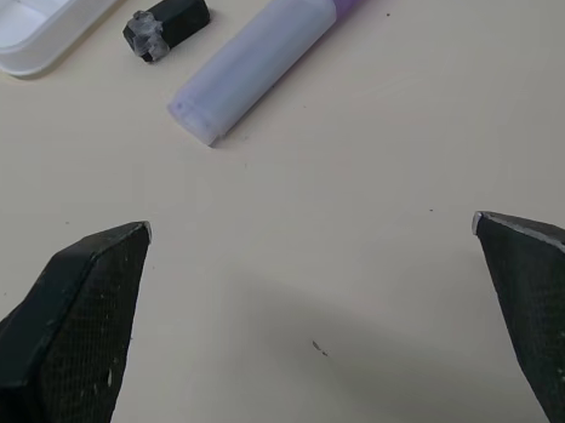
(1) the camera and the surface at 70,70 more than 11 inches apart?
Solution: No
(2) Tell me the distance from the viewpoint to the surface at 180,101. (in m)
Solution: Roughly 0.184 meters
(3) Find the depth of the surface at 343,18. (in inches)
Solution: Roughly 8.4 inches
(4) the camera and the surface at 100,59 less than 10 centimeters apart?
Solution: No
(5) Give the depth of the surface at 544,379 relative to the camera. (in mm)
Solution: Roughly 80 millimeters
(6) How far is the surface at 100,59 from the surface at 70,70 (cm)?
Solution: Roughly 1.5 centimeters
